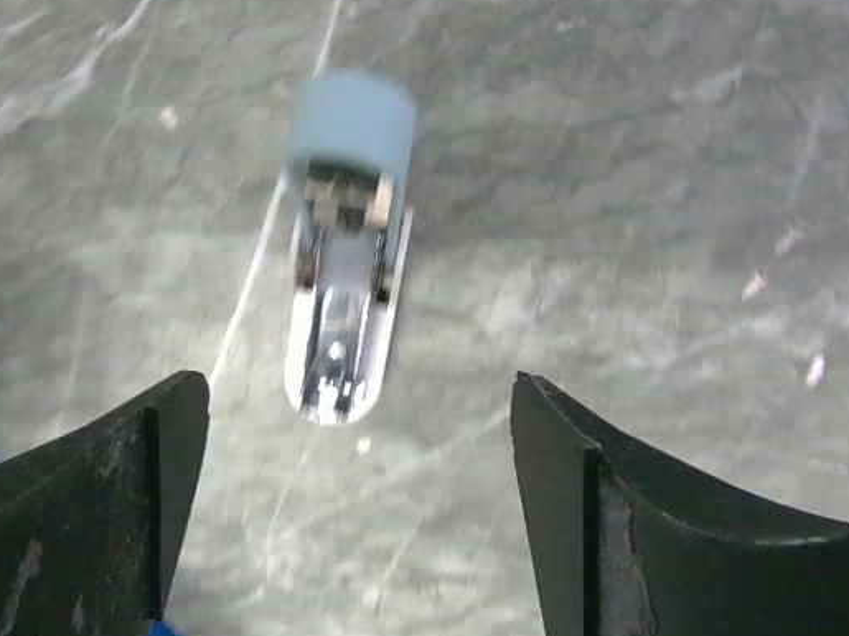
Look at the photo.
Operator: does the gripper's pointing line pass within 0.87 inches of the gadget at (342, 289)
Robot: Yes.
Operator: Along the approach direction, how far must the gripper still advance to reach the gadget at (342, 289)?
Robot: 1.4 inches.
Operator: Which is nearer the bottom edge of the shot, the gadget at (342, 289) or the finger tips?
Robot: The finger tips.
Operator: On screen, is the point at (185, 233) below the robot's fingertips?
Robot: No.
